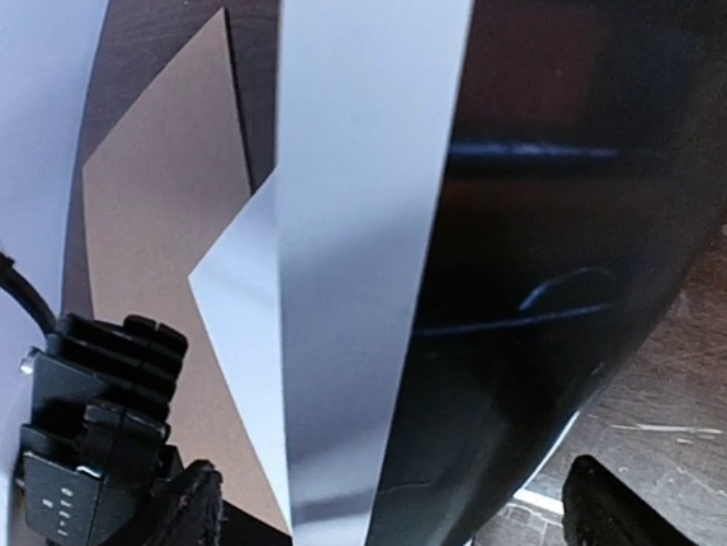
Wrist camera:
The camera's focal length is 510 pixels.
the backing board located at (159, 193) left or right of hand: left
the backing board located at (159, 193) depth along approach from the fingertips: 322 millimetres
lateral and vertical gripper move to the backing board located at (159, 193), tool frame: left 196 millimetres, down 58 millimetres
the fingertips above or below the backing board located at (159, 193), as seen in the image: below
